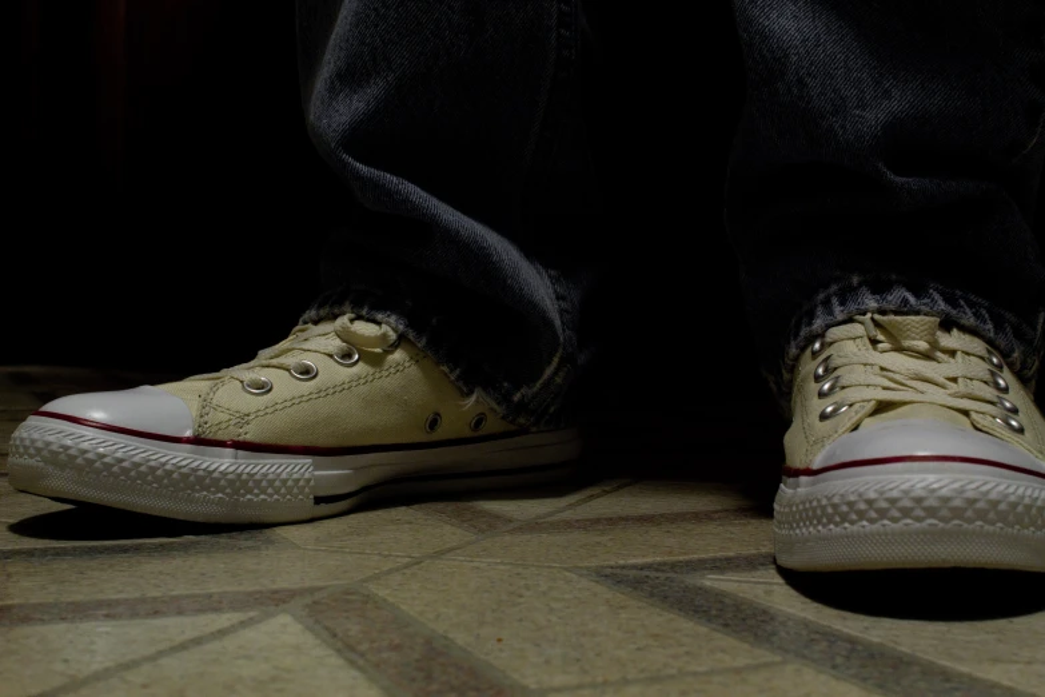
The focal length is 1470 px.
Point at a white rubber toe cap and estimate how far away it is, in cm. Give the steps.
Location: (128, 410)
Edges: (40, 407), (191, 415)
Apparent size = sqrt((191 - 40)**2 + (415 - 407)**2) = 151 px
Actual size ~ 6.9 cm
Distance from the camera = focal length * actual size / apparent size = 1470 * 6.9 / 151 = 67.2 cm
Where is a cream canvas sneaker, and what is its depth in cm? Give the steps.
Location: (280, 435)
Edges: (8, 459), (573, 431)
Apparent size = sqrt((573 - 8)**2 + (459 - 431)**2) = 566 px
Actual size ~ 27.2 cm
Distance from the camera = focal length * actual size / apparent size = 1470 * 27.2 / 566 = 70.6 cm
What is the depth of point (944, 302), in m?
0.65
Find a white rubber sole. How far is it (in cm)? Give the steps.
Location: (260, 473)
Edges: (12, 473), (569, 469)
Apparent size = sqrt((569 - 12)**2 + (473 - 469)**2) = 557 px
Actual size ~ 26.0 cm
Distance from the camera = focal length * actual size / apparent size = 1470 * 26.0 / 557 = 68.6 cm
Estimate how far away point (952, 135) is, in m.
0.65
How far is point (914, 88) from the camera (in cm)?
65.0
